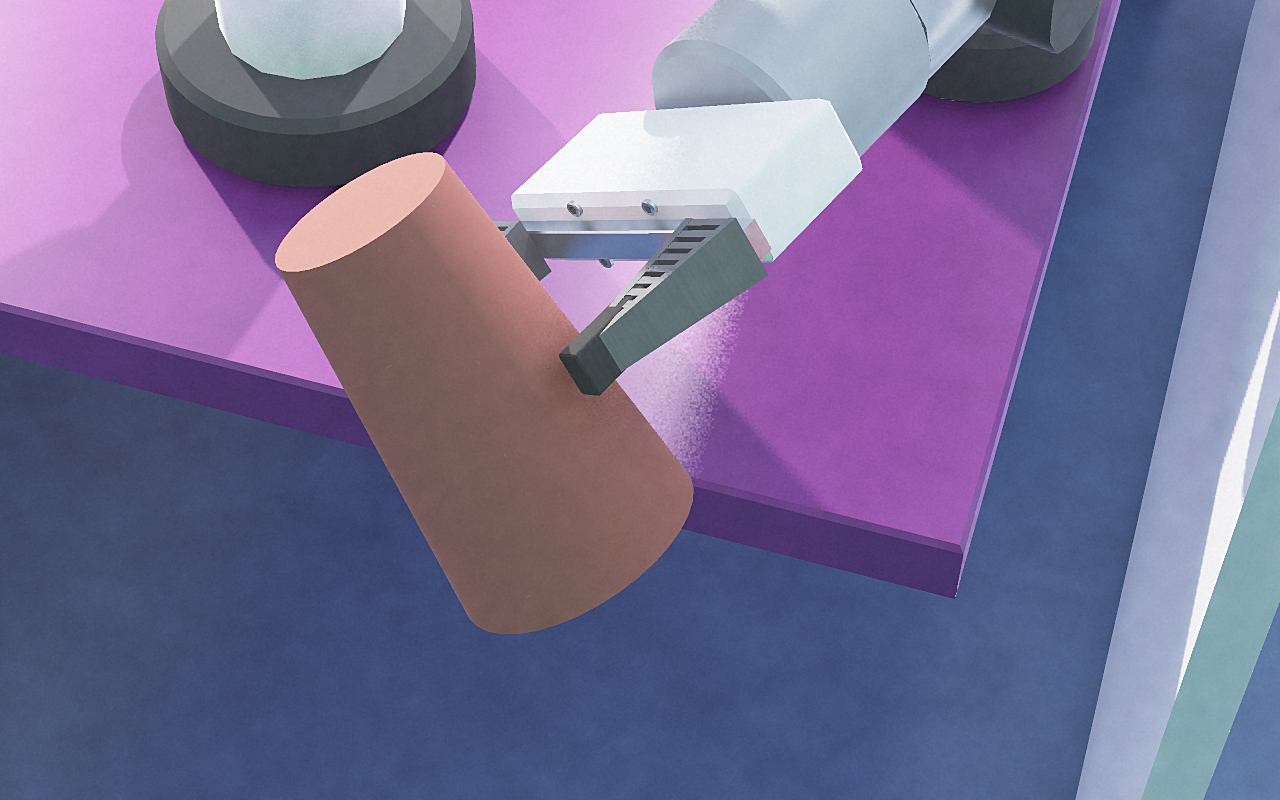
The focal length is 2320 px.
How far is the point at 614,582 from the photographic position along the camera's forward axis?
610 mm

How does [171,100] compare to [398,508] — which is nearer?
[171,100]

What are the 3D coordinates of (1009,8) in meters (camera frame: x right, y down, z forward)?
(0.112, -0.119, 0.705)

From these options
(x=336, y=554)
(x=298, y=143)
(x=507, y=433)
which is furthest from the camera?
(x=336, y=554)

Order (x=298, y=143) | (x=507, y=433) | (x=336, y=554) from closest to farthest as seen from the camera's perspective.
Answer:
1. (x=507, y=433)
2. (x=298, y=143)
3. (x=336, y=554)

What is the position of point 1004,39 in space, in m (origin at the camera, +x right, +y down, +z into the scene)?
(0.136, -0.135, 0.868)

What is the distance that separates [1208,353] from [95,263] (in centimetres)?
58.7

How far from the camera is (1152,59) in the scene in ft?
6.411

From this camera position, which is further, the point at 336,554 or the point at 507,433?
the point at 336,554

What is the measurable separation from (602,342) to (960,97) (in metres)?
0.342

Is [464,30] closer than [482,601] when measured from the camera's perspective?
No

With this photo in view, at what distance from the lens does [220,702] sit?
1.554m

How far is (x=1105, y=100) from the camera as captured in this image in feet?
6.307

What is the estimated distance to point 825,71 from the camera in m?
0.651

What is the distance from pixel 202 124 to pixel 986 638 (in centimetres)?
87.6

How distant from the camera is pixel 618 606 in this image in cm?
160.4

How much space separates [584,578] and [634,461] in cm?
3.4

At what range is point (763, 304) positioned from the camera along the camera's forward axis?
829mm

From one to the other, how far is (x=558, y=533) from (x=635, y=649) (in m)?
0.989

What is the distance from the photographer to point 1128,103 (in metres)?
1.920

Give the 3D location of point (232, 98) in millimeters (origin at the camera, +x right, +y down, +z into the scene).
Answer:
(-148, -110, 844)

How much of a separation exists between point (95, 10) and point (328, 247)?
0.388 metres

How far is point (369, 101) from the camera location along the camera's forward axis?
84.4 centimetres
